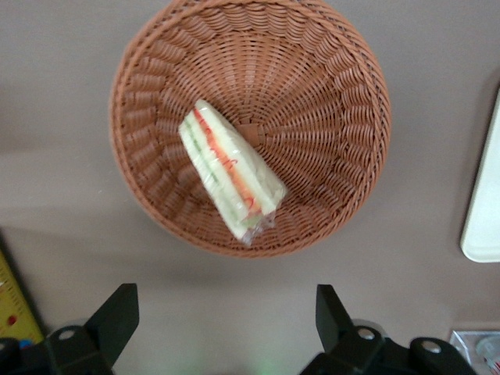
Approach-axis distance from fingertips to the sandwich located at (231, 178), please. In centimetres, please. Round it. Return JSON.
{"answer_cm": 13}
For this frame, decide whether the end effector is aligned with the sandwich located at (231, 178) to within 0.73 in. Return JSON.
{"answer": false}
